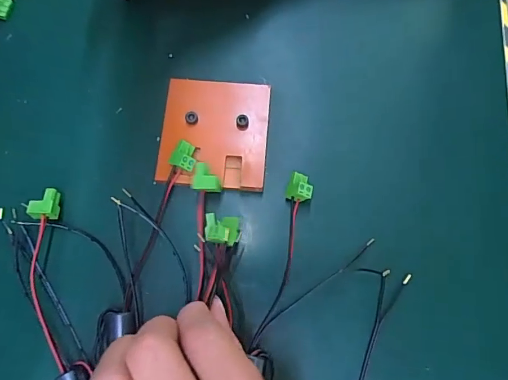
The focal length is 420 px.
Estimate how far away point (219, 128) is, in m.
0.285
